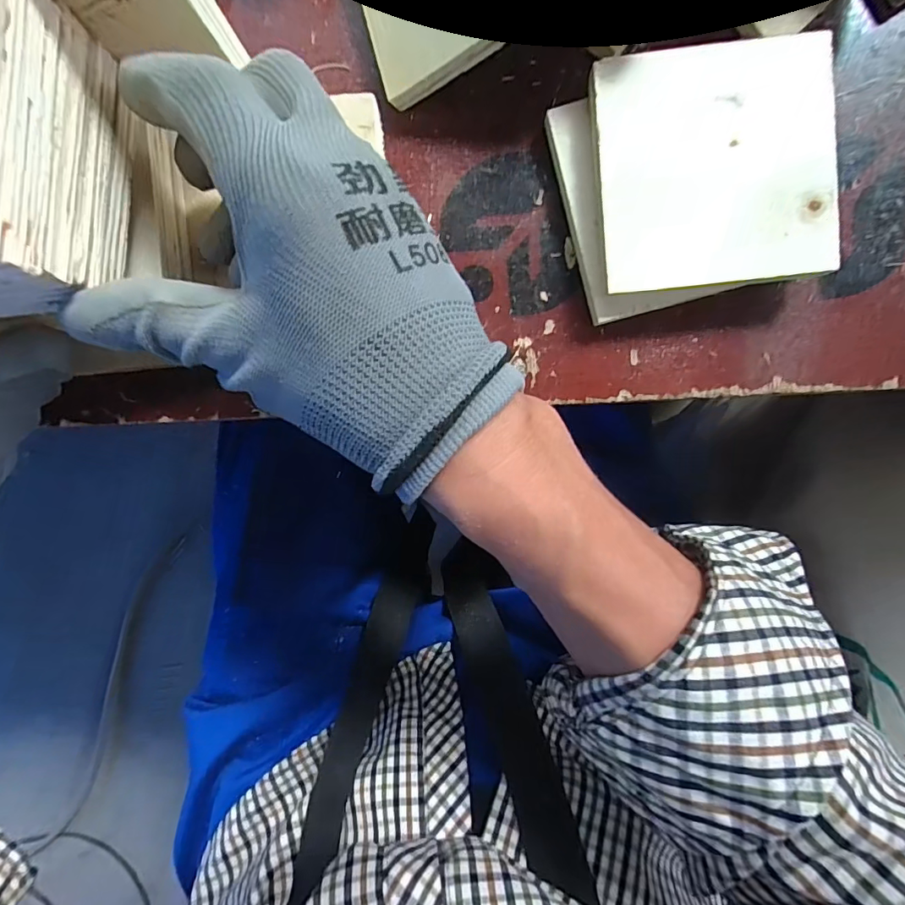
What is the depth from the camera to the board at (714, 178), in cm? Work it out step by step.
Opposite edges: (716, 43), (716, 284)
Real size parallel to the image plane ≈ 9.4 cm
Size in pixels = 284 - 43 = 241 px
Focal length ≈ 480 px
Depth = focal length × real size / size in pixels = 480 × 9.4 / 241 = 18.7 cm
